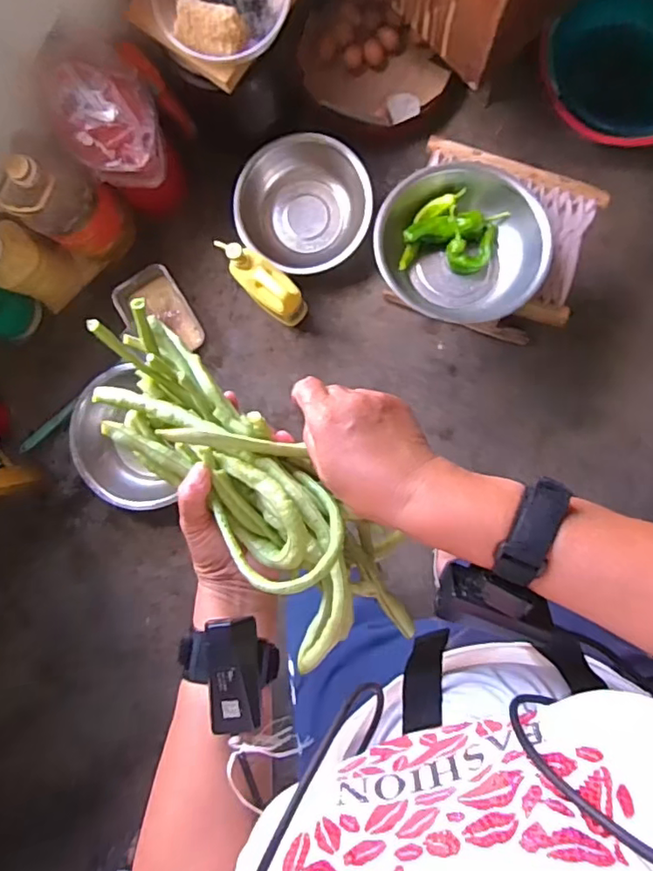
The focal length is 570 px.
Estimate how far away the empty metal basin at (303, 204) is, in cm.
118.8
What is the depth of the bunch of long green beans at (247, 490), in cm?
41.4
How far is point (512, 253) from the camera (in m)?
0.92
